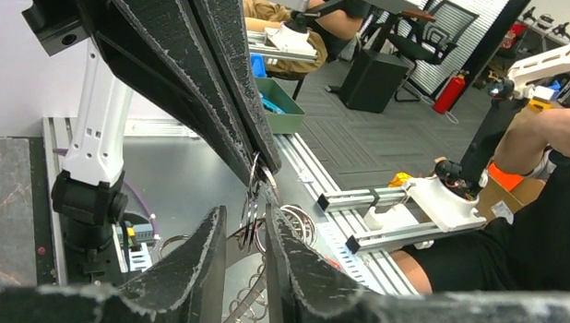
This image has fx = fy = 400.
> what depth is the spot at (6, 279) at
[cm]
Estimated at 48.3 centimetres.
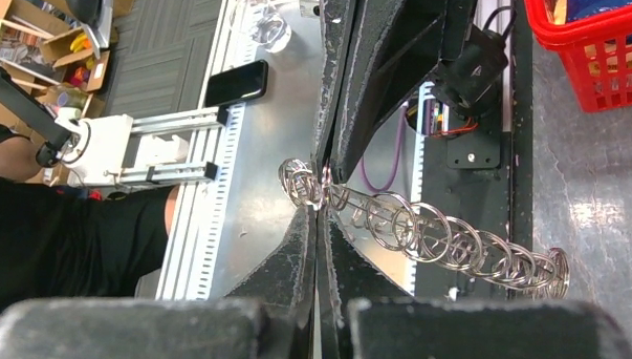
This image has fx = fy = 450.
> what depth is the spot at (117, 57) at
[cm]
Estimated at 267.2 centimetres.
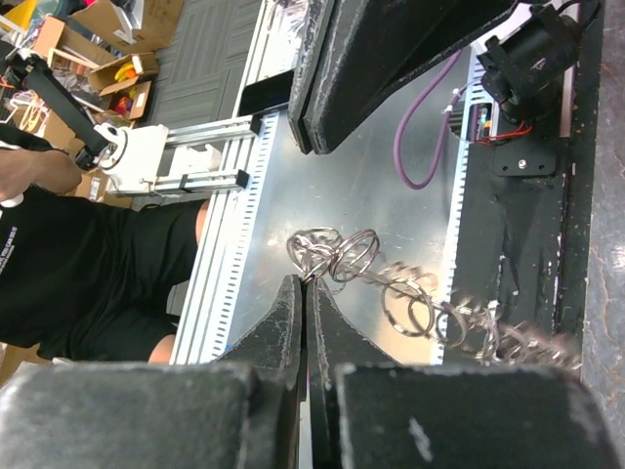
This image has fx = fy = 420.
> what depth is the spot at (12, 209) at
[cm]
Estimated at 86.9 centimetres.
